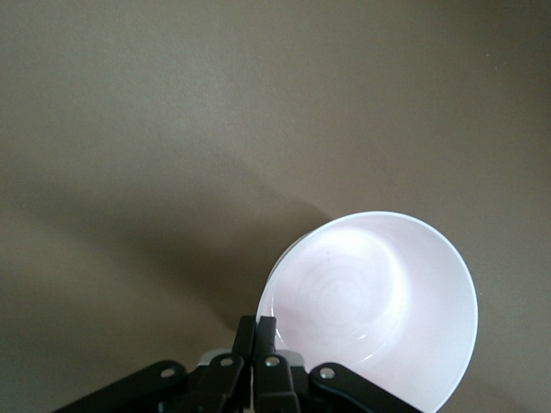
From the camera's viewpoint, is the point at column 455, row 220 closer in than the point at column 129, row 23? True or false?
false

From the camera's viewpoint, is the point at column 176, row 274 closer in than the point at column 379, row 354? True or false?
false

From the camera's viewpoint, is the point at column 470, row 152 closer in than the point at column 27, row 332? True or false?
false

Camera distance of the point at column 185, row 156?
approx. 9.4 inches

How far off is the point at column 185, row 156 from the point at column 176, row 274?
approx. 3.4 inches

Report the point-to-point distance between the point at column 27, row 332 and the point at column 455, row 220.
approx. 13.5 inches

The point at column 470, row 152 from the point at column 379, row 354, distance?
approx. 7.5 inches

